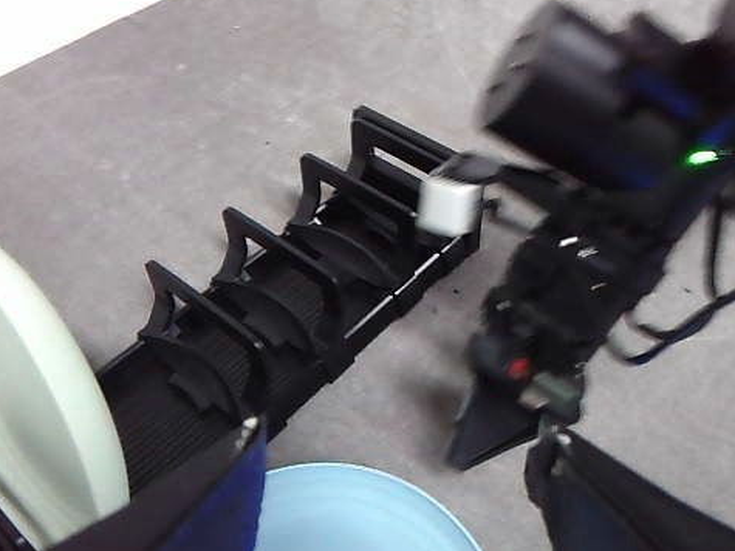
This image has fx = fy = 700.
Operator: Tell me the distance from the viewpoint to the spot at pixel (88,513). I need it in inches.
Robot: ~11.9 in
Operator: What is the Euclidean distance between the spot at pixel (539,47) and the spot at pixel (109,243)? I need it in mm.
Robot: ~411 mm
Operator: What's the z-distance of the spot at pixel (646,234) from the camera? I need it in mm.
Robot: ~314 mm
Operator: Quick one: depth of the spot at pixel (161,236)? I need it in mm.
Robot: ~572 mm
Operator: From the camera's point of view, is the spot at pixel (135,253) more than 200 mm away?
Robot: yep
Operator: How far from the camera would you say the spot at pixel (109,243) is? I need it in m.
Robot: ~0.571 m
